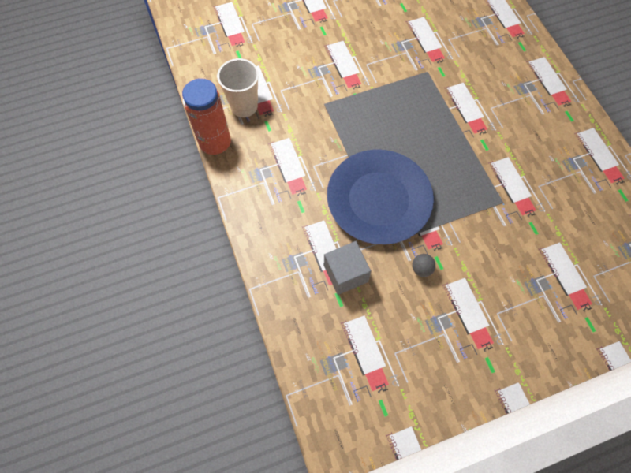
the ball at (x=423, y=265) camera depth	88.8 centimeters.
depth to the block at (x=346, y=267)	86.6 centimeters.
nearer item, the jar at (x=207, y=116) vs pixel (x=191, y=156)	The jar at (x=207, y=116).
